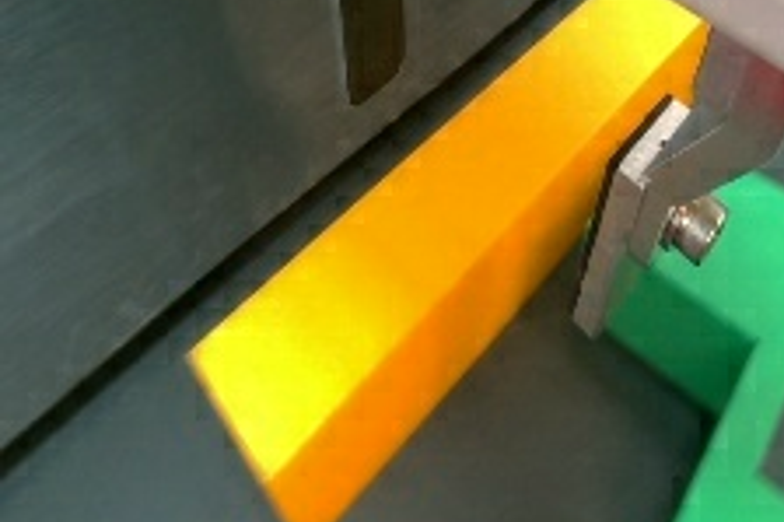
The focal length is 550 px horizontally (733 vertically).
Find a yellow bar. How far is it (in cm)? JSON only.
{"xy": [341, 355], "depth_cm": 13.4}
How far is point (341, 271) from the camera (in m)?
0.15
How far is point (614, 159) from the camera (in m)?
0.12
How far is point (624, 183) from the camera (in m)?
0.11
